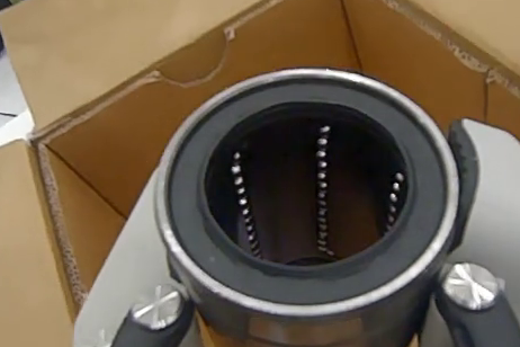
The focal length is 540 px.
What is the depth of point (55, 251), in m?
0.273
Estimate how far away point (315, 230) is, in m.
0.131
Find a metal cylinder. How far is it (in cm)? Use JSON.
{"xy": [306, 211], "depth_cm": 12.5}
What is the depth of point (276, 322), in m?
0.082
